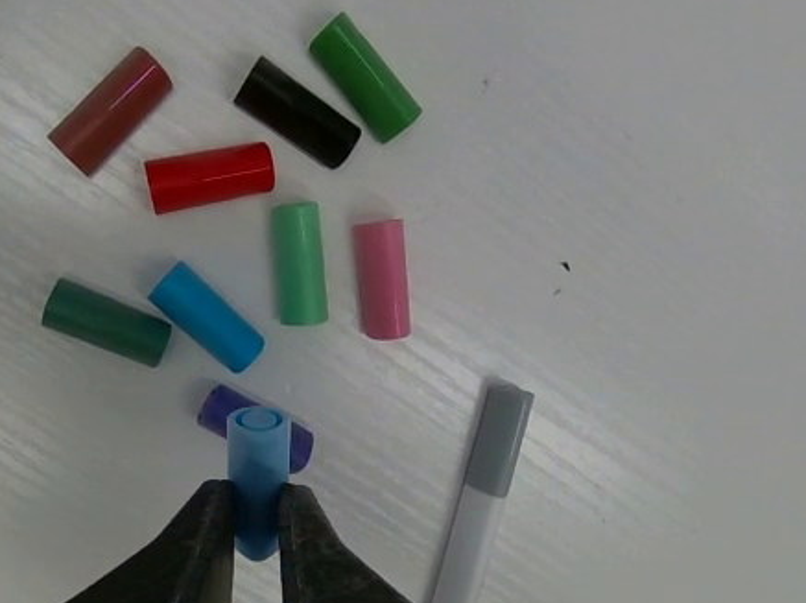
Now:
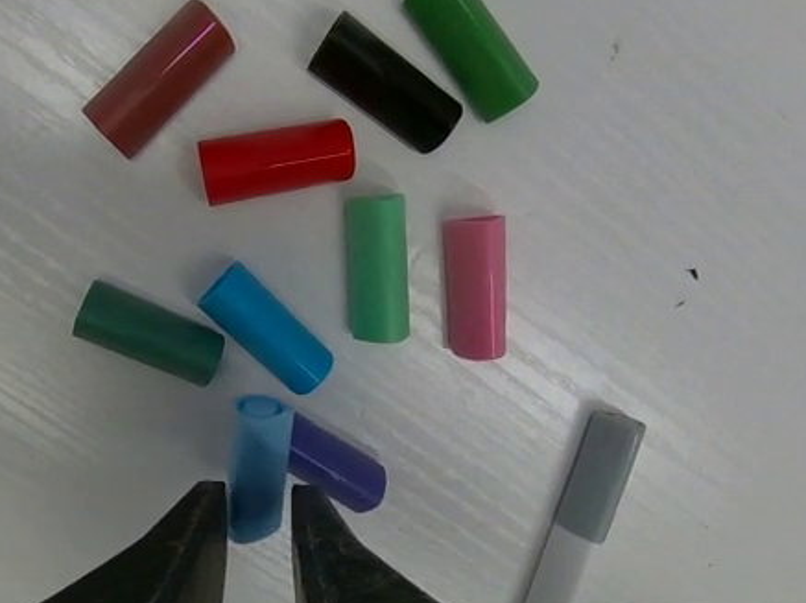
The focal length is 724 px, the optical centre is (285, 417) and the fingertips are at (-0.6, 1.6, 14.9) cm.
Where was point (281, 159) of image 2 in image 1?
[213, 174]
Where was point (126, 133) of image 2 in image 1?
[84, 155]
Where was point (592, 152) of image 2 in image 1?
[472, 166]
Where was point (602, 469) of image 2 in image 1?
[501, 435]
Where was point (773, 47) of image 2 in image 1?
[613, 80]
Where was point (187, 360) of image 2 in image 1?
[139, 345]
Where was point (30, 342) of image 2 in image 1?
[5, 333]
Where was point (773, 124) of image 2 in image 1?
[620, 142]
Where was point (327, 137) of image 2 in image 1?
[251, 156]
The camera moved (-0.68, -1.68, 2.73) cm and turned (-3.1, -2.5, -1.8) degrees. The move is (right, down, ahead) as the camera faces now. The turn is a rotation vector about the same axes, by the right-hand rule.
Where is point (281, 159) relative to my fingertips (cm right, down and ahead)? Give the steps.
Match in image 1: (213, 174)
Lens distortion: small
Corrected for the turn = (213, 174) rotated by (3.1, 2.5, 1.8) degrees = (252, 129)
Parallax in y = 129 - 159 = -30 px
Pixels from centre = 129 - 417 = -288 px
Depth = (focal length · move down - pixels from centre · move ahead) / parallax = (724 · (-1.68) - (-288) · 2.73) / (-30) = (-1216.32 - (-786.24)) / (-30) = -430.08 / (-30) = 14.3 cm
Right of the camera = (x - centre x) · depth / focal length = (281 - 285) · 14.3 / 724 = -0.1 cm
Down from the camera = (y - centre y) · depth / focal length = (159 - 417) · 14.3 / 724 = -5.1 cm
Offset = (right, down, depth) - fingertips = (-0.1, -5.1, 14.3) - (-0.6, 1.6, 14.9) = (0.5, -6.7, -0.6) cm
Is that point where the fingertips would close? no
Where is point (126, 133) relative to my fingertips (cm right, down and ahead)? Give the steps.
Match in image 1: (84, 155)
Lens distortion: small
Corrected for the turn = (84, 155) rotated by (3.1, 2.5, 1.8) degrees = (123, 107)
Parallax in y = 107 - 133 = -26 px
Pixels from centre = 107 - 417 = -310 px
Depth = (focal length · move down - pixels from centre · move ahead) / parallax = (724 · (-1.68) - (-310) · 2.73) / (-26) = (-1216.32 - (-846.3)) / (-26) = -370.02 / (-26) = 14.2 cm
Right of the camera = (x - centre x) · depth / focal length = (126 - 285) · 14.2 / 724 = -3.1 cm
Down from the camera = (y - centre y) · depth / focal length = (133 - 417) · 14.2 / 724 = -5.6 cm
Offset = (right, down, depth) - fingertips = (-3.1, -5.6, 14.2) - (-0.6, 1.6, 14.9) = (-2.5, -7.2, -0.7) cm
Is that point where the fingertips would close? no
